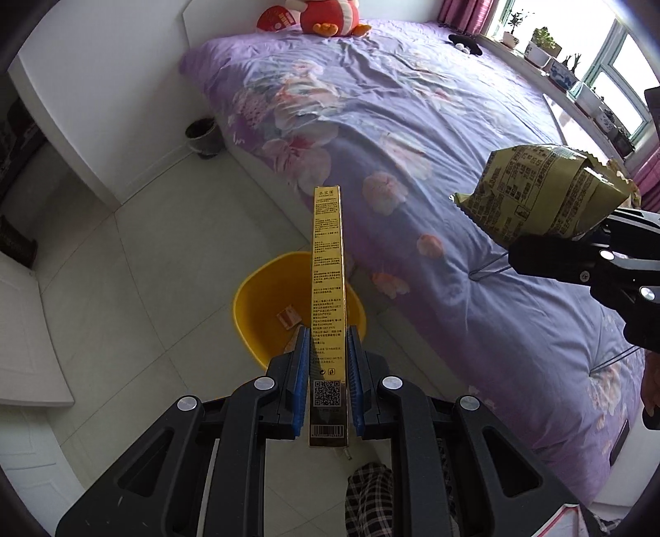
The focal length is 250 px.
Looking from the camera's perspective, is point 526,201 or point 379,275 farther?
point 379,275

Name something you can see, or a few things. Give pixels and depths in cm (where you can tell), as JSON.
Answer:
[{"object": "long narrow gold box", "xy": [327, 269], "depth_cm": 13.6}, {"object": "yellow bin", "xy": [264, 326], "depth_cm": 61.4}, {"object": "small brown scrap", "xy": [288, 317], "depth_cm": 64.6}, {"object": "snack bag", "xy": [545, 194]}, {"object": "dark bin", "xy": [202, 134], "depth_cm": 94.8}, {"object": "purple flowered bed", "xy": [413, 124], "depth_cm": 49.0}]

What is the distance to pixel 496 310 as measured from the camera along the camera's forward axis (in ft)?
1.17

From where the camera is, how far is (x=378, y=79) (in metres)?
0.57

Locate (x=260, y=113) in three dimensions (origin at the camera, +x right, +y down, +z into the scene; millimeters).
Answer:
(-161, -371, 493)

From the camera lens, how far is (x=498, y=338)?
13.38 inches

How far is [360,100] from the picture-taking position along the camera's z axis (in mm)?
480

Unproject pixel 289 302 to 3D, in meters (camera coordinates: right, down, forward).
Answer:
(-0.104, 0.079, 0.654)

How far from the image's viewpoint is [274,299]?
1.979ft

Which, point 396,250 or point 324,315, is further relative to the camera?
point 396,250

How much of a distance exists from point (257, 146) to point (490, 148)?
2.050 feet

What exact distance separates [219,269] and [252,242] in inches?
6.22

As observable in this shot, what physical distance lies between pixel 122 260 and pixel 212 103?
75.2 centimetres

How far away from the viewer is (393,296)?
45.0cm

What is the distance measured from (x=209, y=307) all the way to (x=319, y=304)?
794 millimetres

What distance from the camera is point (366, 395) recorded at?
0.07m

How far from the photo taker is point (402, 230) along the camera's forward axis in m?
0.39
